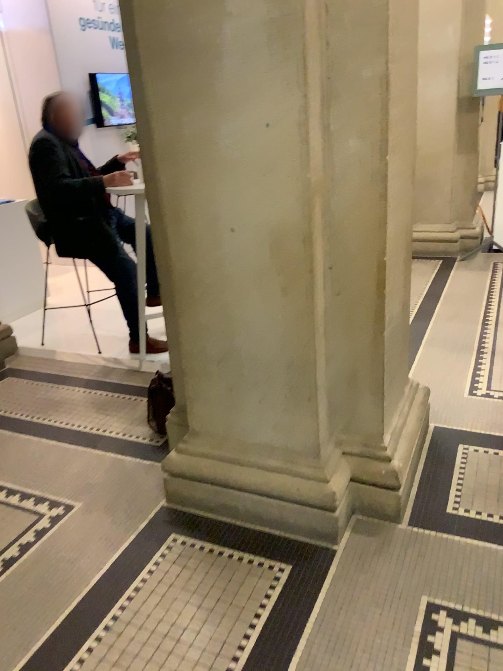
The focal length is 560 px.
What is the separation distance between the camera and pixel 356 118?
1686mm

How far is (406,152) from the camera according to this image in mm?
1914

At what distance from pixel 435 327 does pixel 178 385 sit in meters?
2.19

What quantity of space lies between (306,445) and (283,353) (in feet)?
1.16

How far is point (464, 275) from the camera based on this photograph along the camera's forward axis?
4.76 metres

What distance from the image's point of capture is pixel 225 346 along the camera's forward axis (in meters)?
1.97

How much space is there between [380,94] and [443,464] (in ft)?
4.94

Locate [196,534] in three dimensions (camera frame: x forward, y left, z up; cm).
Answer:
(210, 21, -76)

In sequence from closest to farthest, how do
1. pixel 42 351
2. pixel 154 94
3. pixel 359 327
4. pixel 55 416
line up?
1. pixel 154 94
2. pixel 359 327
3. pixel 55 416
4. pixel 42 351

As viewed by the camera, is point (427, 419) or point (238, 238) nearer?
point (238, 238)

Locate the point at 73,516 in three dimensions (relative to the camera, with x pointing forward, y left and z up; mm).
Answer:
(2223, 715, -729)

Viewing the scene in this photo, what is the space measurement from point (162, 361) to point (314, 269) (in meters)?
1.94

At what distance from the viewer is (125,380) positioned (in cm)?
335

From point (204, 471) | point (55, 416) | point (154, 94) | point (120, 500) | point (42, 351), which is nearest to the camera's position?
point (154, 94)

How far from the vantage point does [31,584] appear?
1.91m

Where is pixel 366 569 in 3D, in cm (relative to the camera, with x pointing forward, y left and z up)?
(186, -38, -78)

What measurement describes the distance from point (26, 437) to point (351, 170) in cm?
209

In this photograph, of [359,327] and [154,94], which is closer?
[154,94]

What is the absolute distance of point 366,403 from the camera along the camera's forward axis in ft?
6.63

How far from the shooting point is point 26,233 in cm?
455

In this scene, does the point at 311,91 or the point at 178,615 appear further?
the point at 178,615

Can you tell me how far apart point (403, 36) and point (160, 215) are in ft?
3.17

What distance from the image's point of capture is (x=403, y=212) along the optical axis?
2.03 m
